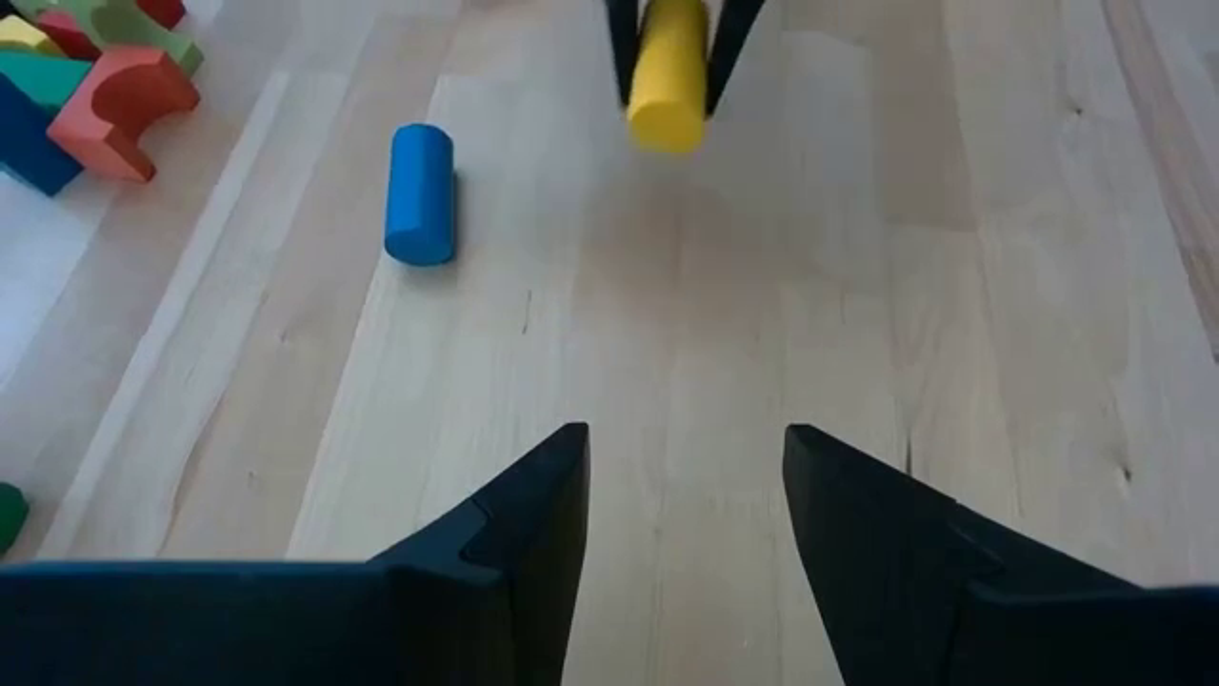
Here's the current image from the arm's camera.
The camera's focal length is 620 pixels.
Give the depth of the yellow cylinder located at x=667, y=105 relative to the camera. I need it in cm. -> approx. 22.7 centimetres
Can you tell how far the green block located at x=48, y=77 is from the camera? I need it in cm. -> approx. 29.5 centimetres
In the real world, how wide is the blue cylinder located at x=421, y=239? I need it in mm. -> approx. 27 millimetres
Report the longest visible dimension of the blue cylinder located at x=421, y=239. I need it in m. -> approx. 0.066 metres
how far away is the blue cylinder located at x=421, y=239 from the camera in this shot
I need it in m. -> approx. 0.266 metres
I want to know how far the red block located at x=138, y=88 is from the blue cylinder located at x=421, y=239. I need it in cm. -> approx. 18.1 centimetres
